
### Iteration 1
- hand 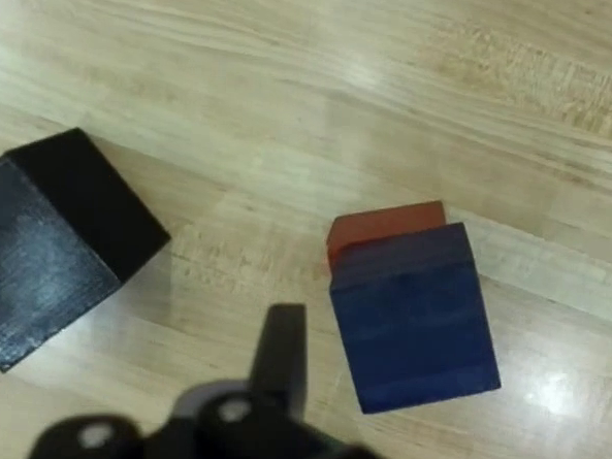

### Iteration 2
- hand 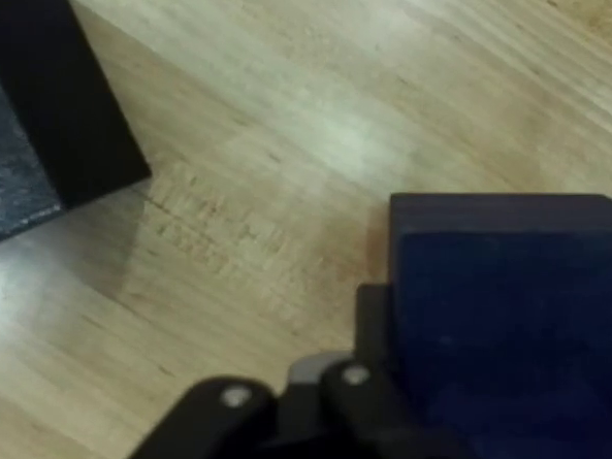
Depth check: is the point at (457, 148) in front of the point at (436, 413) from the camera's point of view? nope
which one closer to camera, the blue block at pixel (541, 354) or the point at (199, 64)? the blue block at pixel (541, 354)
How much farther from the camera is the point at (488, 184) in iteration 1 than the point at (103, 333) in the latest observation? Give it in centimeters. 6.9 centimeters
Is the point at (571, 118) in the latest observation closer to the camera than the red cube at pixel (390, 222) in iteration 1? yep
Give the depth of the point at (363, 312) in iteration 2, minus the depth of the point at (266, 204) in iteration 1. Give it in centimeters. -21.6 centimeters
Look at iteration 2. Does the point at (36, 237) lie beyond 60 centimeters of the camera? nope
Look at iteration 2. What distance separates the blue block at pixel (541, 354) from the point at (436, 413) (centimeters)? 2.2 centimeters
